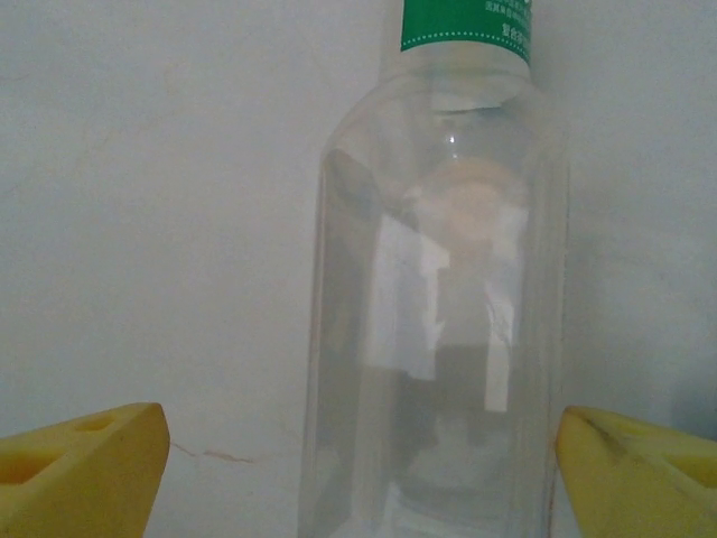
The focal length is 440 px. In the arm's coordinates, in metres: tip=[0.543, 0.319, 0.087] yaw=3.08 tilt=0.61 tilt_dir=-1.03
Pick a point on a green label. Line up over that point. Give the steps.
Green label: at (466, 20)
Where the gripper would land: (422, 377)
Error right in the image ~ 0.019 m
Error up in the image ~ 0.093 m
Image right, in the arm's axes = (cos(yaw), sin(yaw)) = (cos(3.08), sin(3.08)) = (-0.998, 0.062)
Image up, in the arm's axes = (-sin(yaw), cos(yaw)) = (-0.062, -0.998)
Move = error right * image right + error up * image up = 0.019 * (-0.998, 0.062) + 0.093 * (-0.062, -0.998) = (-0.025, -0.092) m
New position = tip + move = (0.543, 0.319) + (-0.025, -0.092) = (0.518, 0.227) m
Length of the move = sqrt((-0.025)**2 + (-0.092)**2) = 0.095 m
Lined up to begin with (within 0.02 m)? 0.095 >= 0.02, so no
